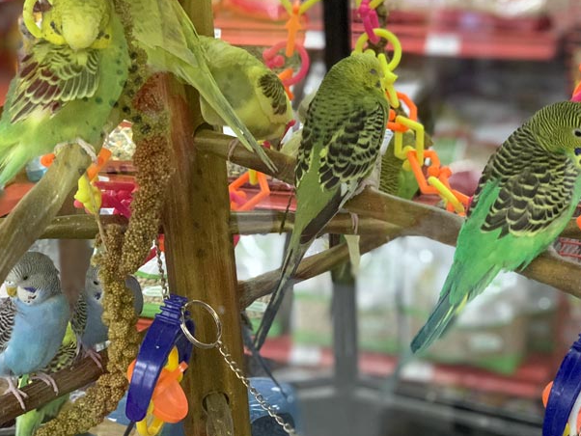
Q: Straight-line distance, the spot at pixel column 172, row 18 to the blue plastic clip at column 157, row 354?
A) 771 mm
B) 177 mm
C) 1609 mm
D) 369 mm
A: B
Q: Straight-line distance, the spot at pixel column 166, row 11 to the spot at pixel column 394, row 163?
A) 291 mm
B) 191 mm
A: B
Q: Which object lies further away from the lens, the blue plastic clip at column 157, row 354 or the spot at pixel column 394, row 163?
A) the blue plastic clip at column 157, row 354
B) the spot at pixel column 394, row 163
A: B
